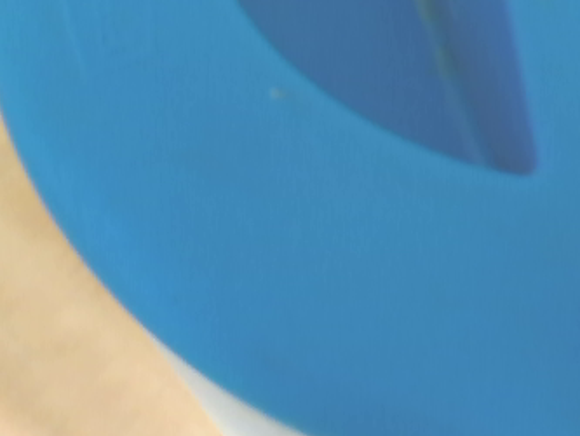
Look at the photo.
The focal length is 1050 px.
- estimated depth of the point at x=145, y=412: 0.41 meters
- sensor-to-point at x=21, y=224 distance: 0.40 meters
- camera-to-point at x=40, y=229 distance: 0.40 meters
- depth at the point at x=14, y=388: 0.40 meters
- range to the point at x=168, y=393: 0.41 meters
